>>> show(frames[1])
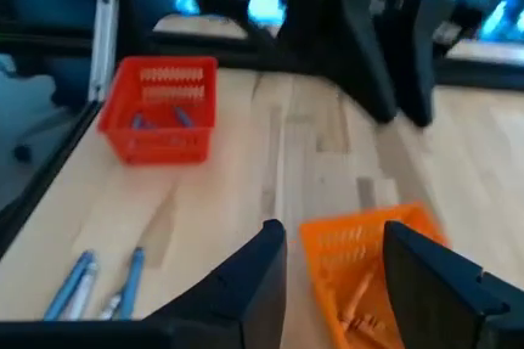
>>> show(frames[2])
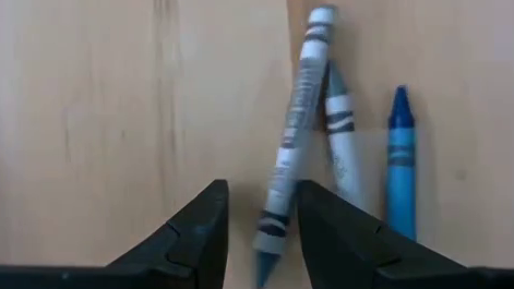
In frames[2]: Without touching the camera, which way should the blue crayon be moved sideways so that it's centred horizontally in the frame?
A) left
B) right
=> A
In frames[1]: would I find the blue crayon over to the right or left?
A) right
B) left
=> B
